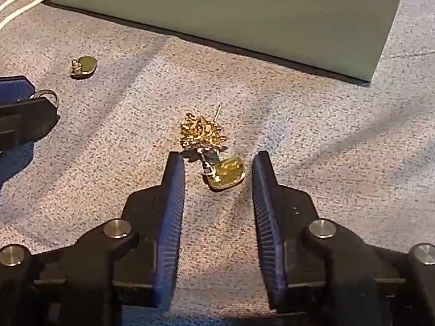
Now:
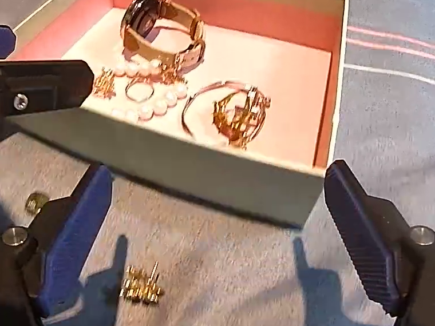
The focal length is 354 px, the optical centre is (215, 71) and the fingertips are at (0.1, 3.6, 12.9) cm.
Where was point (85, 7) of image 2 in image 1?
out of view
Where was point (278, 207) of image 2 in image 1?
[344, 56]
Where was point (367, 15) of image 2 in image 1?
out of view
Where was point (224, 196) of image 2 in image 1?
[288, 42]
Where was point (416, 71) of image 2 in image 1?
out of view
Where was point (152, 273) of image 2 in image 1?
[212, 121]
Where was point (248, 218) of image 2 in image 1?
[312, 71]
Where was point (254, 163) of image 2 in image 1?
out of view
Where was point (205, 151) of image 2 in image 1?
out of view
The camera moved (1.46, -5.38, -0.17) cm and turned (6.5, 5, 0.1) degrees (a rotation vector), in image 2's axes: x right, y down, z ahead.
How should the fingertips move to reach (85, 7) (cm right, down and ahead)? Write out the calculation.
Match in image 1: out of view, so can't triangulate
Estimated depth ~ 26.7 cm
Right of the camera ~ -10.4 cm
Down from the camera ~ -5.2 cm
Offset = (right, down, depth) - fingertips = (-10.4, -5.2, 26.7) - (0.1, 3.6, 12.9) = (-10.5, -8.8, 13.8) cm
If I closed now, would that point be between the fingertips? no
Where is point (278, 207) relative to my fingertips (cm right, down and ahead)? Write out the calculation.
Match in image 1: (344, 56)
Lens distortion: too large to triangulate
Estimated depth ~ 15.0 cm
Right of the camera ~ 2.9 cm
Down from the camera ~ 6.2 cm
Offset = (right, down, depth) - fingertips = (2.9, 6.2, 15.0) - (0.1, 3.6, 12.9) = (2.8, 2.6, 2.1) cm
If I closed now, would that point be between the fingertips? no
